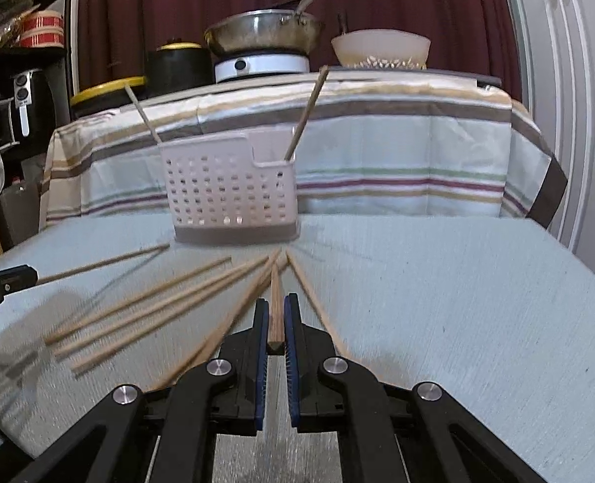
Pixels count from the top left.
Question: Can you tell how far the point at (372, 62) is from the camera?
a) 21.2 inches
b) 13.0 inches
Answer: a

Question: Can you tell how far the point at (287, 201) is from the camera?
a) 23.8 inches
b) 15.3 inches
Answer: b

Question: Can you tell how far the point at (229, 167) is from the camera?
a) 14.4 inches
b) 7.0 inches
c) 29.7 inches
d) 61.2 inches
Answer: a

